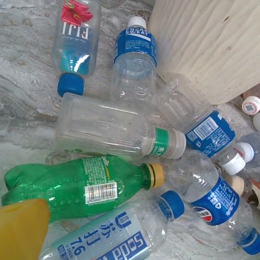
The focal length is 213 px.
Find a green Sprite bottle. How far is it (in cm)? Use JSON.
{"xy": [78, 187], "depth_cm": 20.1}
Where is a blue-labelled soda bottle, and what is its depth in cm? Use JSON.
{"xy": [110, 238], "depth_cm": 19.4}
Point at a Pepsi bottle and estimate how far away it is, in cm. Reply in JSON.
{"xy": [213, 195], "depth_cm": 25.2}
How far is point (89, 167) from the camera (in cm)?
21.4
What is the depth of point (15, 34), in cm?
29.6
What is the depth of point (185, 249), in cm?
27.1
